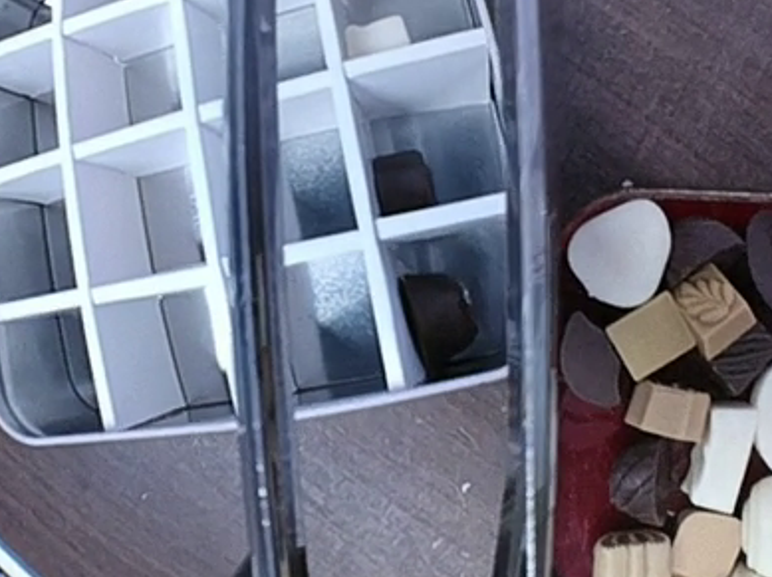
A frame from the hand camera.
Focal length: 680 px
Query: Which of the image's two halves, right or left, should you print if you want the part of the white divided box at (94, 147) out of the print?
Result: Right.
Query: If the gripper is at the image centre, which way, right or left, must it move in the image to get away from the white divided box at (94, 147)?
Result: Right.
